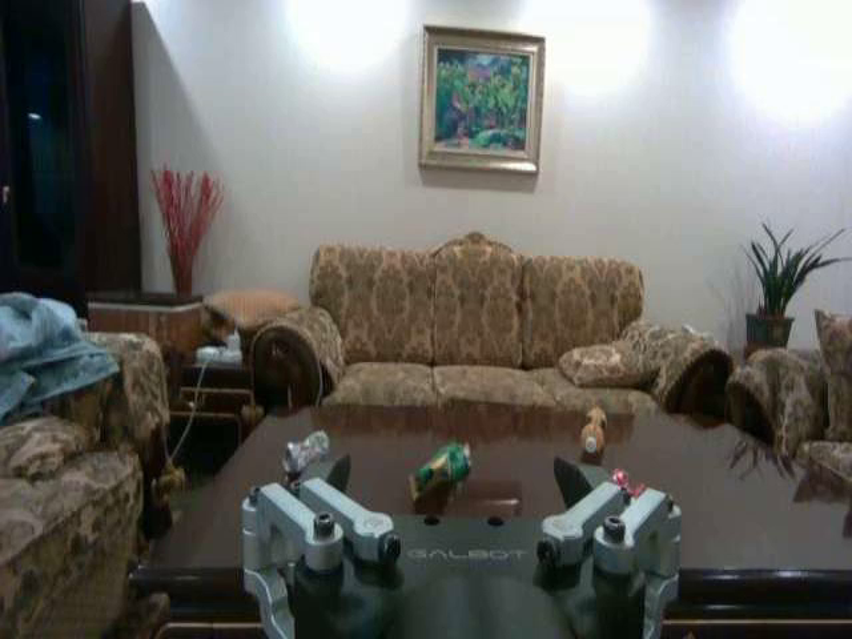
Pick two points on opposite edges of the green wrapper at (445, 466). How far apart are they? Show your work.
Physical size ~ 16.5 cm
Edges: (410, 484), (469, 455)
Size in the image = sqrt((469 - 410)**2 + (484 - 455)**2) = 66 px
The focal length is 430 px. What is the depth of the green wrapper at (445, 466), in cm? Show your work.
Depth = focal length * physical size / size in the image = 430 * 16.5 / 66 = 107.5 cm
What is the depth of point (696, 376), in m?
2.064
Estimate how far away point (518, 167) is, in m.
2.846
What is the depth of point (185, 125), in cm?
274.9
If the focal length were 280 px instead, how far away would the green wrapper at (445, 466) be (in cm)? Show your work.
Depth = focal length * physical size / size in the image = 280 * 16.5 / 66 = 70.0 cm
